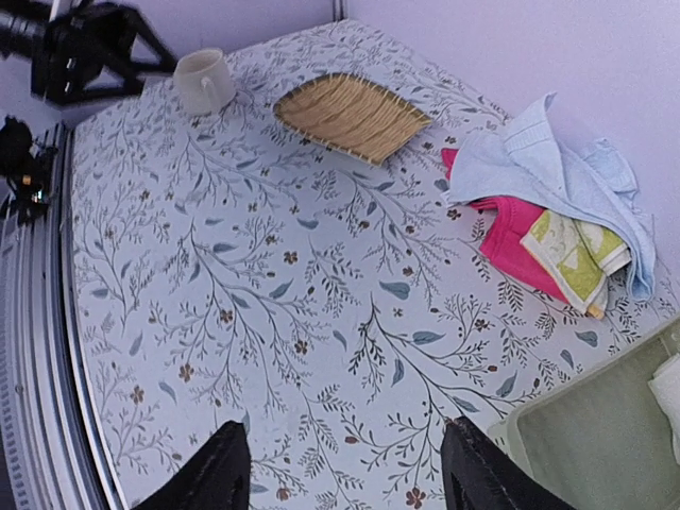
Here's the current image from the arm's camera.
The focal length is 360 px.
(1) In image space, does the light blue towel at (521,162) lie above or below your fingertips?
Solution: The light blue towel at (521,162) appears above the fingertips in the 2D image.
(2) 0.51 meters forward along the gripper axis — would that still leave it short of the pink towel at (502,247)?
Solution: Nope.
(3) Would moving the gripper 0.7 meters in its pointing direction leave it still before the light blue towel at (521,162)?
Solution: Nope.
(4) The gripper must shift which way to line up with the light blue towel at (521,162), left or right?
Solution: Right, no doubt.
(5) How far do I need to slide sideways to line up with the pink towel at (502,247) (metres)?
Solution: 0.178 meters right or so.
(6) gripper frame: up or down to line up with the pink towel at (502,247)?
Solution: Go down.
